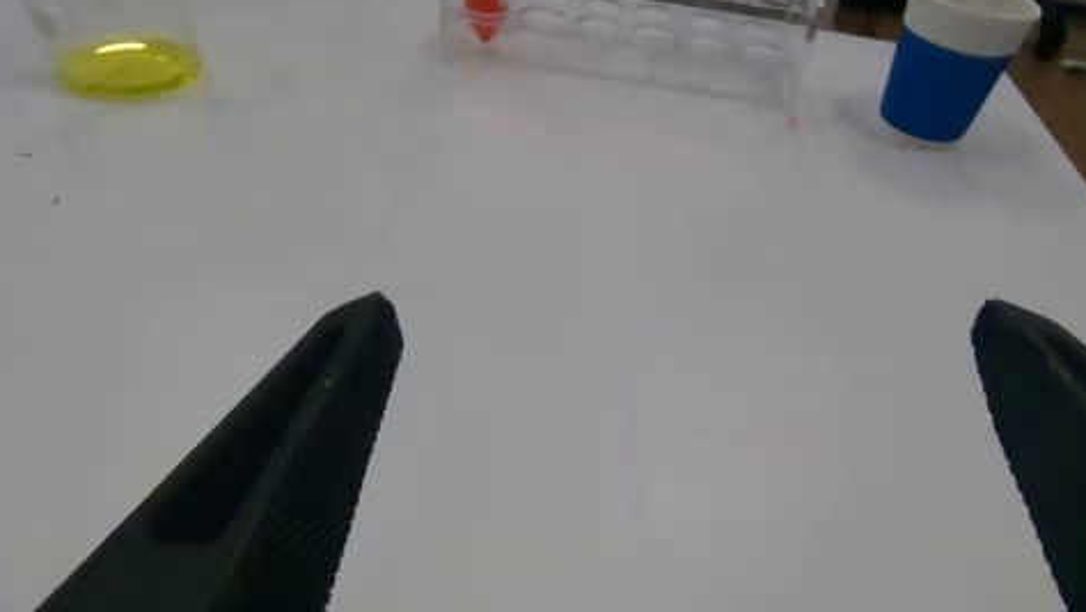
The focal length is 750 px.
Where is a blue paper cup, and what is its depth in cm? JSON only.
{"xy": [970, 17], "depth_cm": 43.2}
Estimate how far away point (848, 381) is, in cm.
32.9
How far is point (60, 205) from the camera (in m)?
0.339
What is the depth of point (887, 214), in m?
0.432
